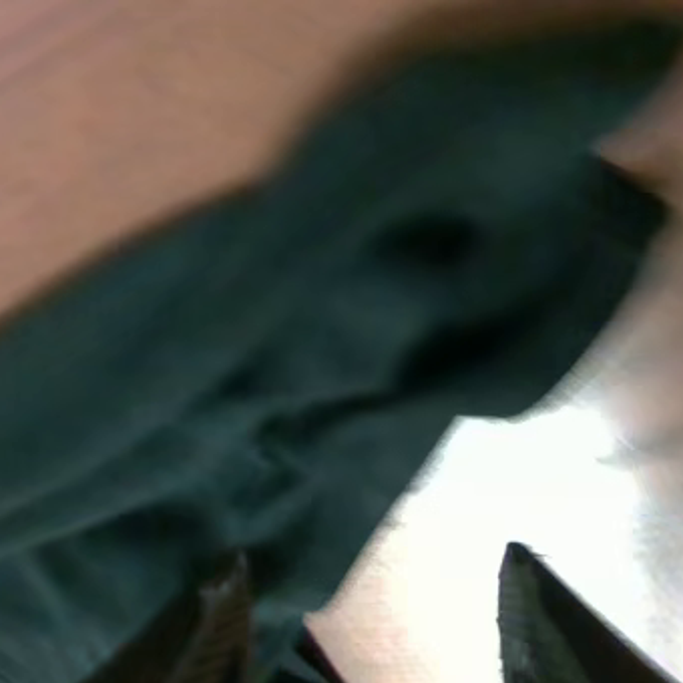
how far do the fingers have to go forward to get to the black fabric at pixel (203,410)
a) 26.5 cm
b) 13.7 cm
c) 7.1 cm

b

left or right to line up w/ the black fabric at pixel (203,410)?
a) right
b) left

b

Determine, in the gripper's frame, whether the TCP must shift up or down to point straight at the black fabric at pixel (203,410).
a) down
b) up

a

